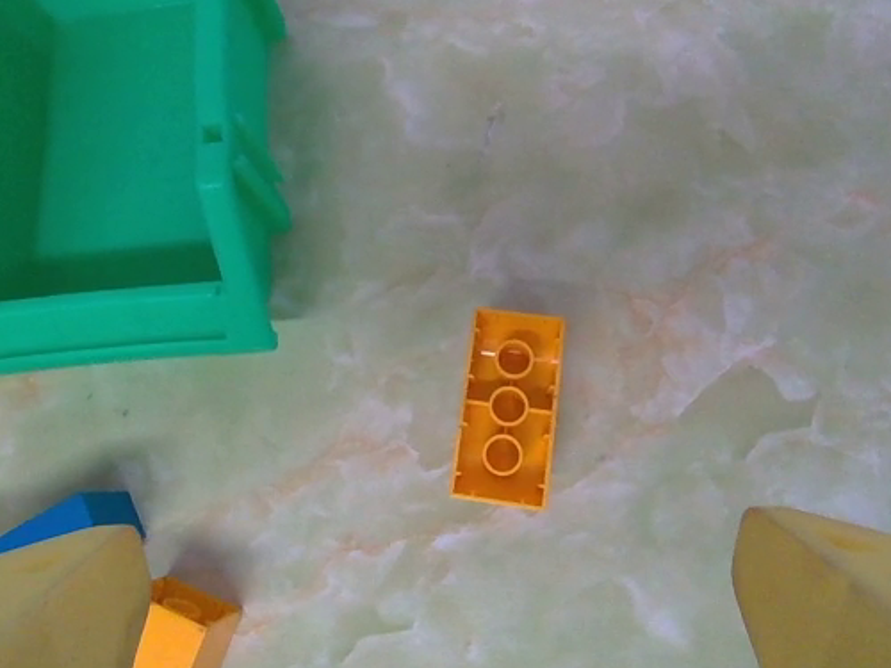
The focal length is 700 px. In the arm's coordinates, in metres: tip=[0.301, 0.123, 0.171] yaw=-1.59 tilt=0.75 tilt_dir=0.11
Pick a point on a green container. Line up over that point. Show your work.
Green container: at (100, 332)
Going straight down, the gripper lands at: (492, 518)
Error right in the image: about -0.129 m
Error up in the image: about 0.064 m
Image right, in the arm's axes = (cos(yaw), sin(yaw)) = (cos(-1.59), sin(-1.59)) = (-0.019, -1.000)
Image up, in the arm's axes = (-sin(yaw), cos(yaw)) = (1.000, -0.019)
Move = error right * image right + error up * image up = -0.129 * (-0.019, -1.000) + 0.064 * (1.000, -0.019) = (0.066, 0.128) m
Goal = tip + move = (0.301, 0.123) + (0.066, 0.128) = (0.367, 0.251) m
Length of the move = sqrt(0.066^2 + 0.128^2) = 0.144 m
Lined up already (within 0.02 m)? 0.144 >= 0.02, so no
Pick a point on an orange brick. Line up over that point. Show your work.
Orange brick: at (180, 643)
Going straight down, the gripper lands at: (492, 518)
Error right in the image: about -0.096 m
Error up in the image: about -0.035 m
Image right, in the arm's axes = (cos(yaw), sin(yaw)) = (cos(-1.59), sin(-1.59)) = (-0.019, -1.000)
Image up, in the arm's axes = (-sin(yaw), cos(yaw)) = (1.000, -0.019)
Move = error right * image right + error up * image up = -0.096 * (-0.019, -1.000) + (-0.035) * (1.000, -0.019) = (-0.033, 0.097) m
Goal = tip + move = (0.301, 0.123) + (-0.033, 0.097) = (0.268, 0.220) m
Length of the move = sqrt((-0.033)^2 + 0.097^2) = 0.102 m
Lined up already (within 0.02 m)? 0.102 >= 0.02, so no
